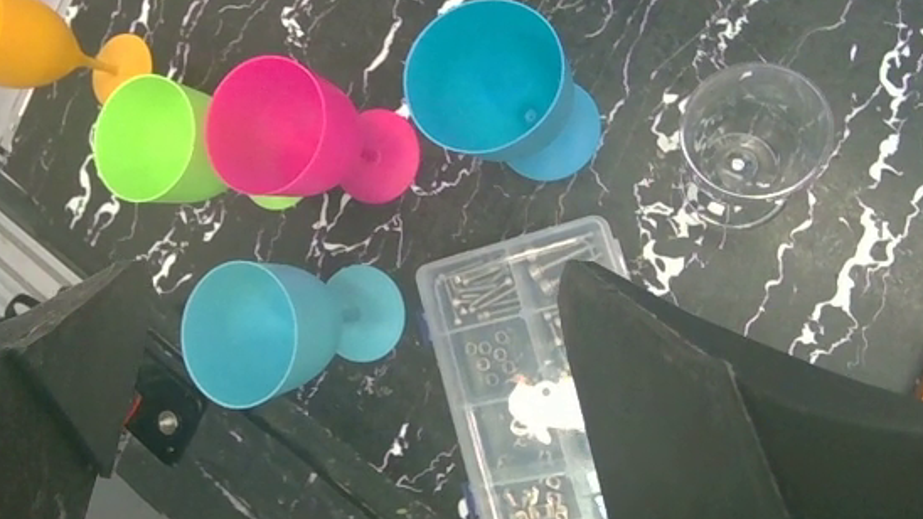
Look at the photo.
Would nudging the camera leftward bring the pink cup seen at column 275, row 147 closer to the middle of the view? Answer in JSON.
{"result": "yes"}
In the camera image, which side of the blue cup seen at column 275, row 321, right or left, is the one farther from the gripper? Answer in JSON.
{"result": "left"}
